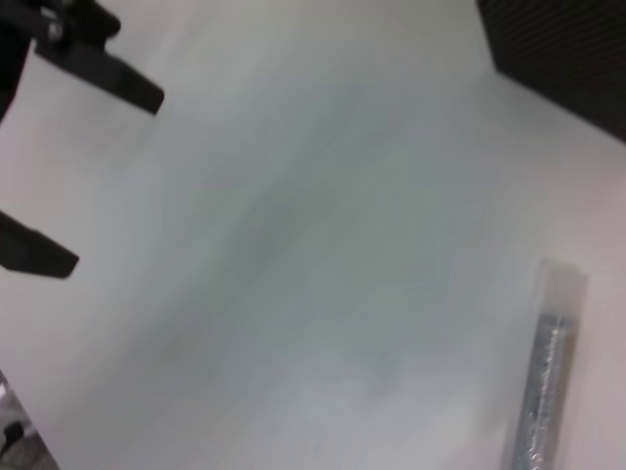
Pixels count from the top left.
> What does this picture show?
A robot gripper's black fingers are over a pale, mostly bare surface, with a dark box-like object in one corner and a thin clear-and-grey item lying nearby.
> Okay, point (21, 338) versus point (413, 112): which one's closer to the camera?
point (413, 112)
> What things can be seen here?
Black gripper fingers, a pale surface, a dark box-like object, a slim clear-and-grey item
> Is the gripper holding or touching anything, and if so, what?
No, the gripper's fingers are open with nothing between them.
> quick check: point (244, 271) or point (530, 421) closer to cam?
point (530, 421)
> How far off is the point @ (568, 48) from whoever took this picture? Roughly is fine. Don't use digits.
nineteen centimetres
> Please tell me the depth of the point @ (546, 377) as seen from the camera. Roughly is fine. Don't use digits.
twenty-three centimetres
